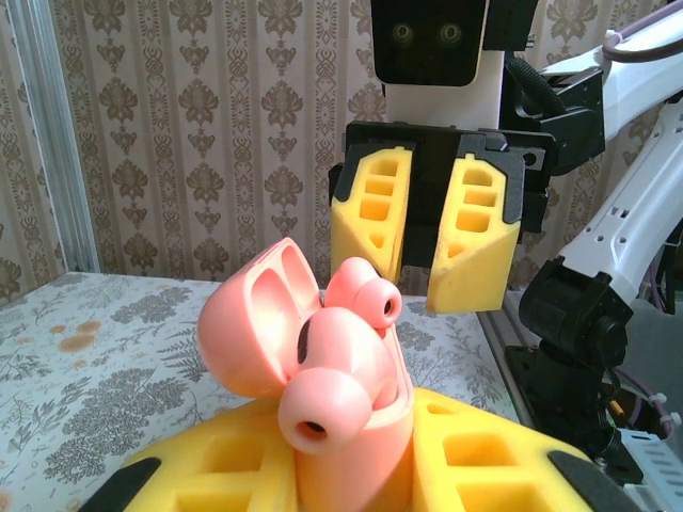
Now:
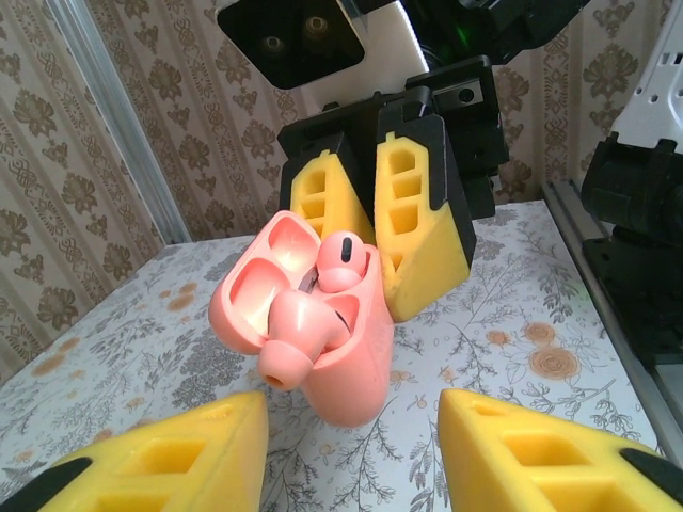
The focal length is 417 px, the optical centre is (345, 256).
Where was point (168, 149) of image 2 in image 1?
[100, 169]
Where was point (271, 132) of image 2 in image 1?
[220, 179]
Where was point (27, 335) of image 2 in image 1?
out of view
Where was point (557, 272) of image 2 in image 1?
[482, 373]
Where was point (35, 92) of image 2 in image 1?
out of view
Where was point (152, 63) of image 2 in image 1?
[108, 80]
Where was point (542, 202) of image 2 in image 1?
hidden
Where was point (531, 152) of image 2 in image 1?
hidden
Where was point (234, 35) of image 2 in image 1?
moved
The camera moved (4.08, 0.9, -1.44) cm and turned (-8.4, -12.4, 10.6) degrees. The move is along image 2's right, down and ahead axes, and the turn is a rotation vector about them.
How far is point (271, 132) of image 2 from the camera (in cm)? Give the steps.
In image 1: (220, 179)
Lens distortion: small
Without the rotation = (220, 179) rotated by (8.4, 12.4, -10.6) degrees = (293, 135)
Disparity in x = 293 − 271 = 22 px
Pixels from centre = 293 − 345 = -52 px
Depth = (focal length × move right − pixels from centre × move ahead) / disparity = (417 × 4.08 − (-52) × (-1.44)) / 22 = (1701.36 − 74.88) / 22 = 1626.48 / 22 = 73.9 cm
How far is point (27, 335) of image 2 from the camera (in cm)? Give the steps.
In image 1: out of view, so can't triangulate
Depth by eye ≈ 60.3 cm
